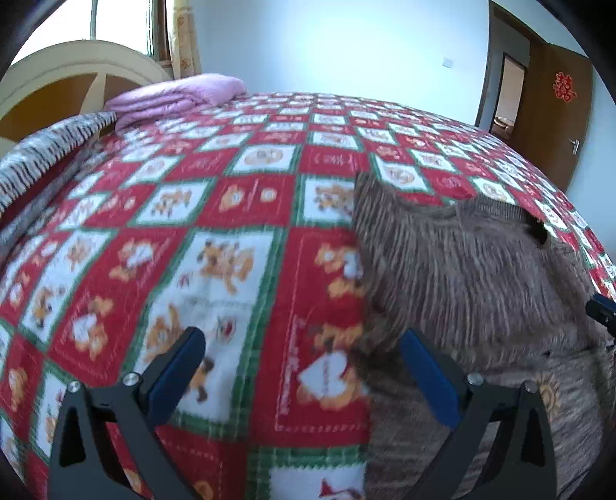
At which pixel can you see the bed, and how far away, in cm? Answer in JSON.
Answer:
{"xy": [239, 215], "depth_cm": 21.4}

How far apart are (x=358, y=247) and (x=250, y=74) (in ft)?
6.28

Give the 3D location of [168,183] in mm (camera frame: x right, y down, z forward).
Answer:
(-176, -104, 265)

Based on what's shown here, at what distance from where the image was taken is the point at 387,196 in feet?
0.73

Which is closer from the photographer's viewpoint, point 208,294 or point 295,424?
point 295,424

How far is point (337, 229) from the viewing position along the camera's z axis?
0.20 metres

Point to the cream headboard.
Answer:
(77, 65)

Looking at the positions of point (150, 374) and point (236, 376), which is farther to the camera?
point (236, 376)

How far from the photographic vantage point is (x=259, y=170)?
0.897ft

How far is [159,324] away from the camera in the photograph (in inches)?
5.18

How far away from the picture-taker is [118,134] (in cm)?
57.1

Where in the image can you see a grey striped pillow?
[42,154]

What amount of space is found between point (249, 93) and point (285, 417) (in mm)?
1318

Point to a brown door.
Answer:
(554, 115)

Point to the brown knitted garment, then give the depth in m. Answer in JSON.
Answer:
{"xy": [474, 277], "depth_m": 0.160}

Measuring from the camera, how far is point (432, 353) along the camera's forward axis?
79mm

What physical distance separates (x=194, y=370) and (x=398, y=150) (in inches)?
17.42

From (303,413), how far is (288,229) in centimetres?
14.5

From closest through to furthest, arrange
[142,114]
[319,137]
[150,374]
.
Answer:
[150,374] < [319,137] < [142,114]

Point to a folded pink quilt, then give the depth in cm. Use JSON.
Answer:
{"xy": [177, 96], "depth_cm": 57.6}

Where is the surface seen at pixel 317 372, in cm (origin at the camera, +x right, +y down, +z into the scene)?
(0.9, 6.0, 11.8)

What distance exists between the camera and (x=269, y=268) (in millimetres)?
170

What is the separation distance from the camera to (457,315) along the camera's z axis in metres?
0.14
